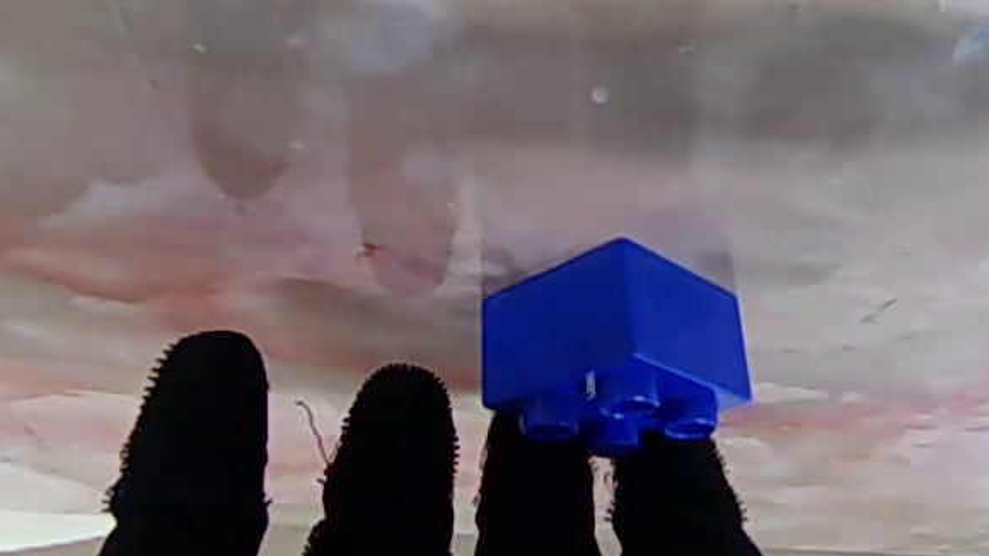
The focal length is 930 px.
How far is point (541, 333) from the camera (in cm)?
14.1
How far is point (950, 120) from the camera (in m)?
0.126
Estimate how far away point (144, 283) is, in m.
0.159
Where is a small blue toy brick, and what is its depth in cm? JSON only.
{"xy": [611, 335], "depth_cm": 12.7}
